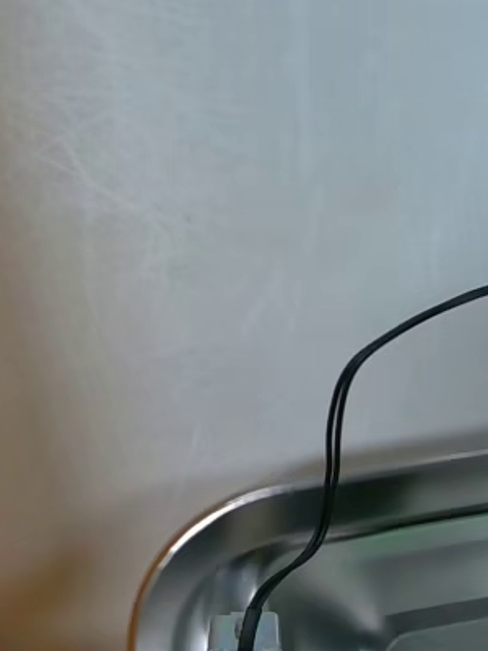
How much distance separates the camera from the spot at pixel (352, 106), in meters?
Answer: 0.15 meters
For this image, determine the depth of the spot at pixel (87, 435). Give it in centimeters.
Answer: 16 centimeters
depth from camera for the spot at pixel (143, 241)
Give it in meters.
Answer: 0.15 meters
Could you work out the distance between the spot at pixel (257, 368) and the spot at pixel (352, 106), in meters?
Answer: 0.06 meters
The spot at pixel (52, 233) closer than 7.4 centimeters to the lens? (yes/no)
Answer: no
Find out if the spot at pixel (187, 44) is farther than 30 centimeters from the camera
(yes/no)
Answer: no
